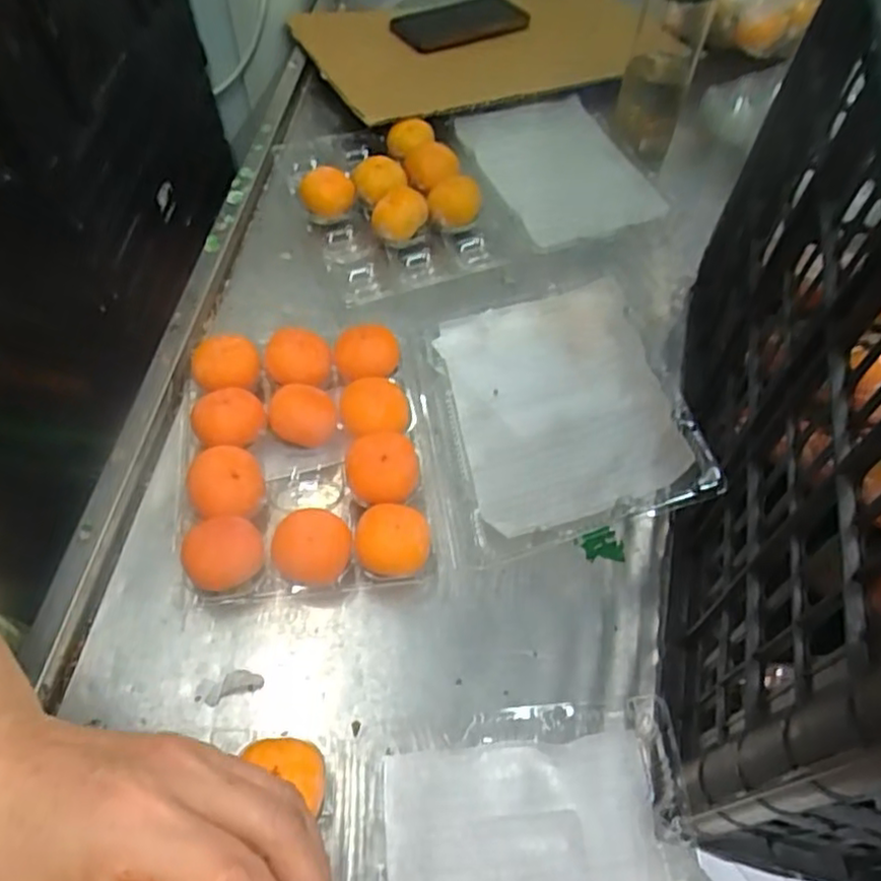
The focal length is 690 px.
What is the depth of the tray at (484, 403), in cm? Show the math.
Endpoints: (180, 540), (719, 464)
Actual size ≈ 40.3 cm
Size in pixels = √((719 − 180)² + (540 − 464)²) = 544 px
Distance = focal length × actual size ÷ size in pixels = 690 × 40.3 ÷ 544 = 51.1 cm
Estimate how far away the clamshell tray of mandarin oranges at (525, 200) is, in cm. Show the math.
Endpoints: (308, 244), (627, 158)
Actual size ≈ 33.3 cm
Size in pixels = √((627 − 308)² + (244 − 158)²) = 330 px
Distance = focal length × actual size ÷ size in pixels = 690 × 33.3 ÷ 330 = 69.6 cm
